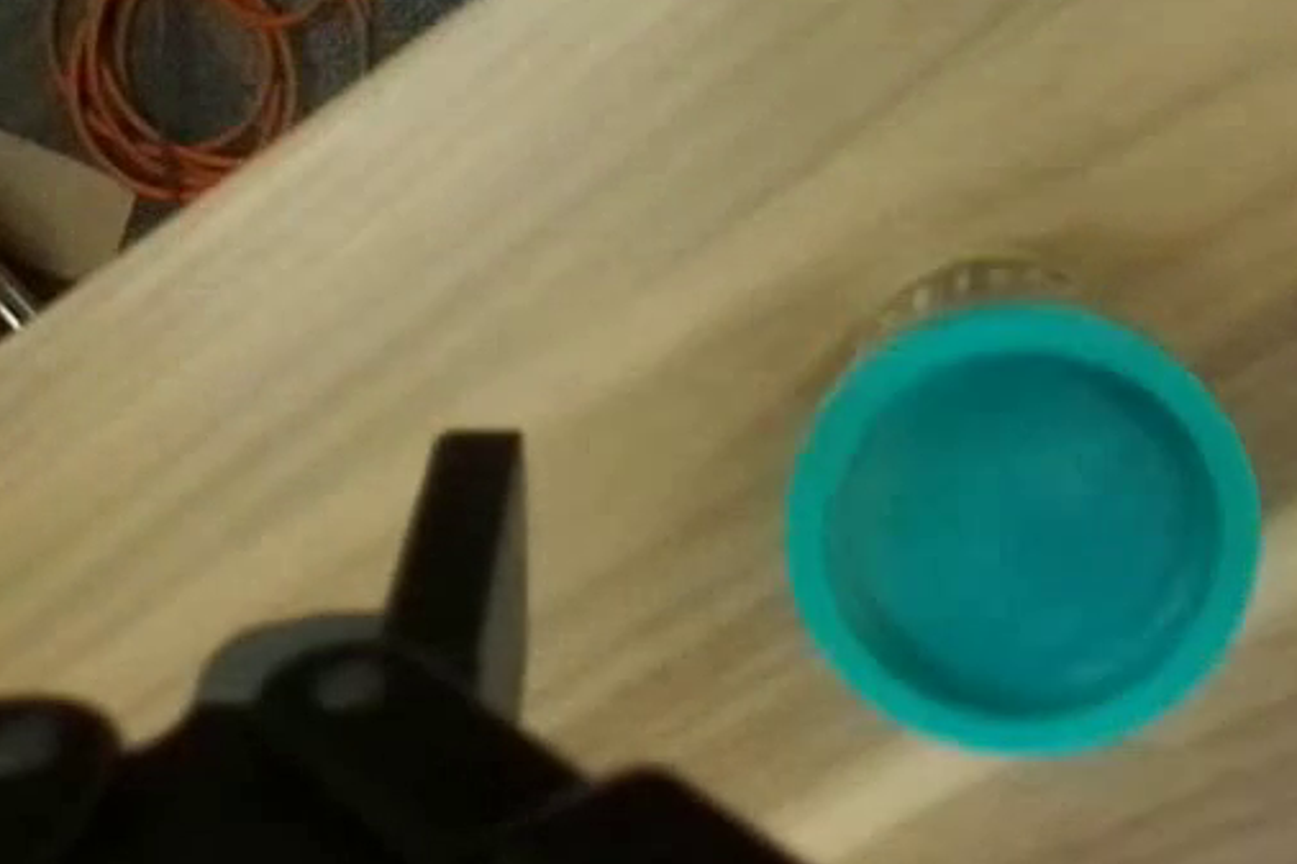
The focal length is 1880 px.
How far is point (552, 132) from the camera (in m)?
0.253
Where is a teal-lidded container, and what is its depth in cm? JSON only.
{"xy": [1029, 526], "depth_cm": 20.8}
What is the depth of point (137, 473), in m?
0.272
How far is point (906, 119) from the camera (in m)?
0.248
